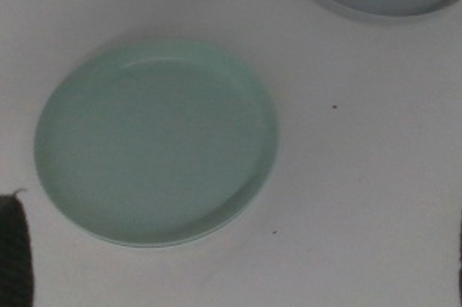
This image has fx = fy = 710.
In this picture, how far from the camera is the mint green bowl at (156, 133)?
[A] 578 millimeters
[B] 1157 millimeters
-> A
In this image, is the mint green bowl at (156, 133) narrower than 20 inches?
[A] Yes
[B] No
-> A
